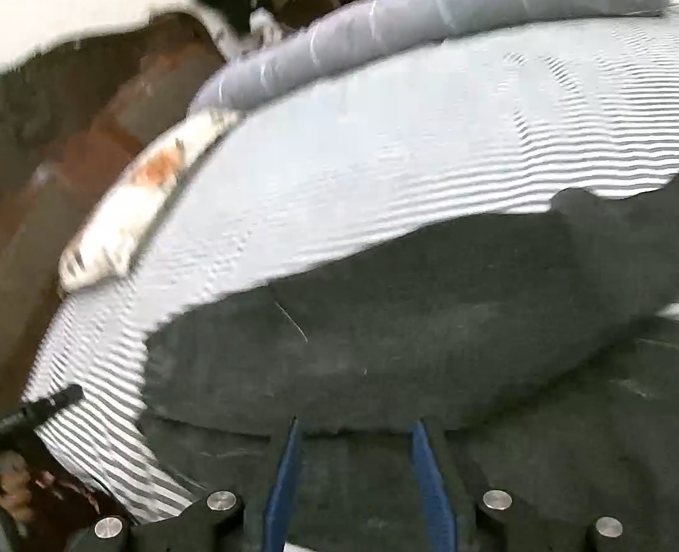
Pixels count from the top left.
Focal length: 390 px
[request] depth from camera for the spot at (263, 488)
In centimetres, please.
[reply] Approximately 8.1 centimetres.
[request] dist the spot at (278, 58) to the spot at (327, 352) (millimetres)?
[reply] Best guess: 1016 millimetres.
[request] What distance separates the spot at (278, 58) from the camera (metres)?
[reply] The camera is 1.033 metres from the spot at (278, 58).
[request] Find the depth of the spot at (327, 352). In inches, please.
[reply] The camera is 13.8 inches from the spot at (327, 352).
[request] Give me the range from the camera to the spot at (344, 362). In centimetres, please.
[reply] It's about 33.7 centimetres away.
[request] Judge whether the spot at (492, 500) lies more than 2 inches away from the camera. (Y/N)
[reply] Y.
